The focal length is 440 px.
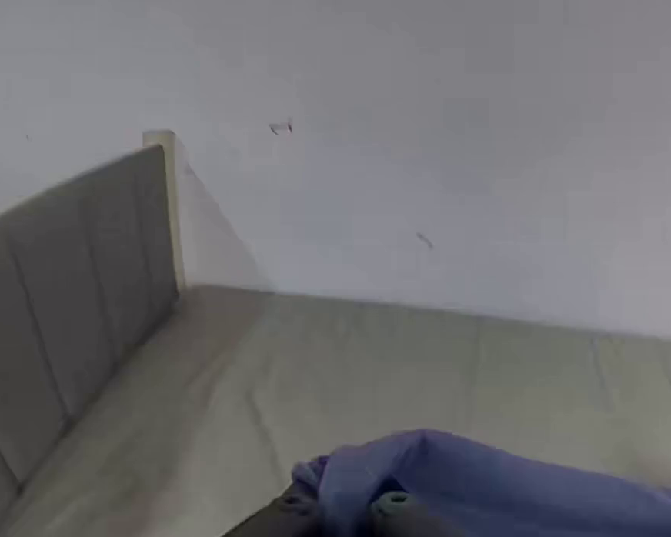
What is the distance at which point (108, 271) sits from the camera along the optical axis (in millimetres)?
719

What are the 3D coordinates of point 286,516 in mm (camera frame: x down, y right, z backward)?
(55, -11, -86)

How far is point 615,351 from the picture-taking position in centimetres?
89.4

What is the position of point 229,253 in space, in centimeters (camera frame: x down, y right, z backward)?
(-3.8, -25.6, -104.2)

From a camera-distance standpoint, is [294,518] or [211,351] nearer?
[294,518]

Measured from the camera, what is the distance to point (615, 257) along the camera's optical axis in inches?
35.44

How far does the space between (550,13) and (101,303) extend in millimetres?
1010

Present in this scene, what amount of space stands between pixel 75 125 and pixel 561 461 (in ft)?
4.172

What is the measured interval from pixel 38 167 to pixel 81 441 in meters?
0.811

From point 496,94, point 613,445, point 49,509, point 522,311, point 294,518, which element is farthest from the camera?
point 522,311

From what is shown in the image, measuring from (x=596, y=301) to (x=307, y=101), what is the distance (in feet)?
2.693

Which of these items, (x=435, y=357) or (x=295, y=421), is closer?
(x=295, y=421)

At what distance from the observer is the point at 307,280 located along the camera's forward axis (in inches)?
41.14

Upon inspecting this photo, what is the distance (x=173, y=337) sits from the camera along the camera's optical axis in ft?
2.825

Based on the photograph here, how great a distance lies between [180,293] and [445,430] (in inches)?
27.44

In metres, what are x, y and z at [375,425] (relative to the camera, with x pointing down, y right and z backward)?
(0.252, 0.064, -0.674)

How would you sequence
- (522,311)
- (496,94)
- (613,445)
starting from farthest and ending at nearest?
1. (522,311)
2. (496,94)
3. (613,445)

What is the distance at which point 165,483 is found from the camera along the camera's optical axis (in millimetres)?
540

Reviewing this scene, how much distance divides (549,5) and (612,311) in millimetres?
731

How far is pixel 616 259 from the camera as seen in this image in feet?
2.962

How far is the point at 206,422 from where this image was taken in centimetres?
65.7

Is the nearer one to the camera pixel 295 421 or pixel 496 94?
pixel 295 421

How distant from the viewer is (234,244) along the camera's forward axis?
103.1 cm
